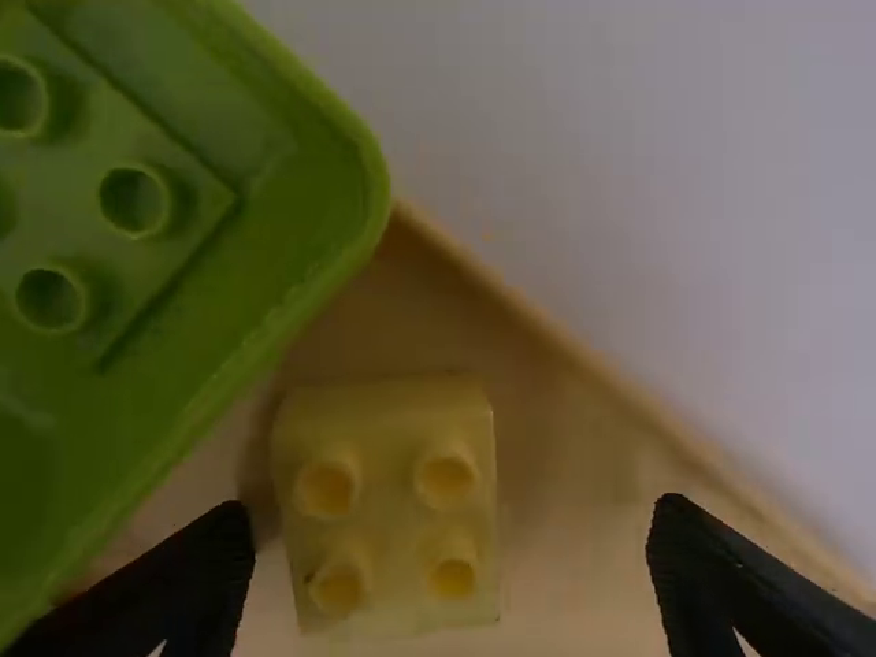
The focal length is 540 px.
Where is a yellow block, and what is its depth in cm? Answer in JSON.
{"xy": [390, 508], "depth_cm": 8.0}
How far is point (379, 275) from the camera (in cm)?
9.1
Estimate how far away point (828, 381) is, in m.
0.105
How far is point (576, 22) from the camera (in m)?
0.087
